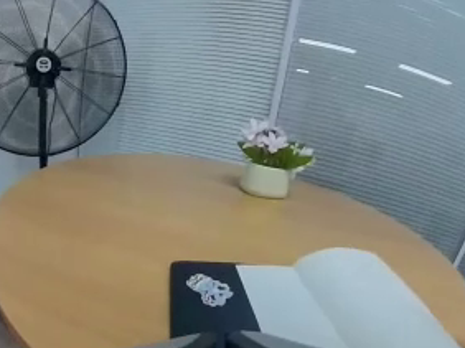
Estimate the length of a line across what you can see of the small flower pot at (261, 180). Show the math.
Real size ≈ 12.9 cm
Edges: (241, 177), (289, 186)
Apparent size = √((289 - 241)² + (186 - 177)²) = 49 px
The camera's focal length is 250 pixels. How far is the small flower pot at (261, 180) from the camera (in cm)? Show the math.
Depth = focal length × real size / apparent size = 250 × 12.9 / 49 = 65.8 cm
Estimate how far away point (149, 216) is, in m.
0.386
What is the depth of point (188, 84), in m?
1.085
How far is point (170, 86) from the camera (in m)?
1.109
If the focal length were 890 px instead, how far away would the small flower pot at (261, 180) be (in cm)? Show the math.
Depth = focal length × real size / apparent size = 890 × 12.9 / 49 = 234.3 cm
